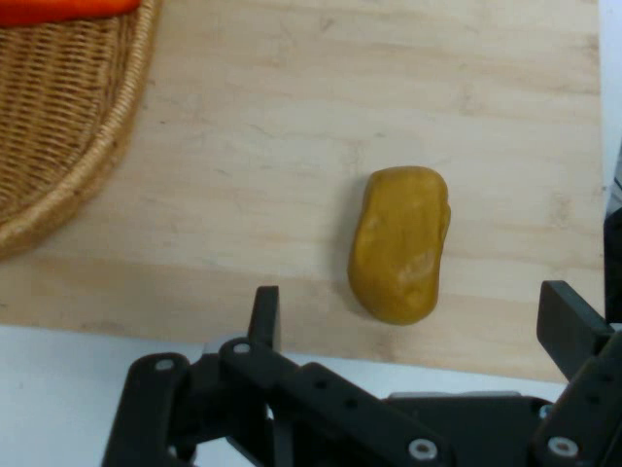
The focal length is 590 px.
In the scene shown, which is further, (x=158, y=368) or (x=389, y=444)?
(x=158, y=368)

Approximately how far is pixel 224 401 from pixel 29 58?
0.350 m

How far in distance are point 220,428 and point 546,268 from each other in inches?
11.53

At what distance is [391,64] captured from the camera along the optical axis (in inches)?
16.11

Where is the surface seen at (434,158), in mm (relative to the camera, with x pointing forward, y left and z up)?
(390, -82, 50)

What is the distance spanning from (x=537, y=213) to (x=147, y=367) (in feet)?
1.029

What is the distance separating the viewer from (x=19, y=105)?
0.388 m

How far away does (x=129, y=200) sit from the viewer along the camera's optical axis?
379 mm

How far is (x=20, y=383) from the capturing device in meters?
0.358

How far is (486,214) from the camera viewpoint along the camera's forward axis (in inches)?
14.98

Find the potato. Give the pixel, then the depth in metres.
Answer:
(400, 243), 0.328 metres

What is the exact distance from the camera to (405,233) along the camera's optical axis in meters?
0.329

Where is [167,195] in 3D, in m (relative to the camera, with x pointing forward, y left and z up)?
(0.380, 0.093, 0.024)

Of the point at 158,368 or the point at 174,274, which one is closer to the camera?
the point at 158,368

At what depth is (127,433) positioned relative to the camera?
0.348 ft

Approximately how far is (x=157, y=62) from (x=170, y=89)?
0.074ft

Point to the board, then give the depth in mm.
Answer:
(292,147), 391 mm

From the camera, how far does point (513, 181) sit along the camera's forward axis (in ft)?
1.269

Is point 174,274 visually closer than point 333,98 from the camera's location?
Yes
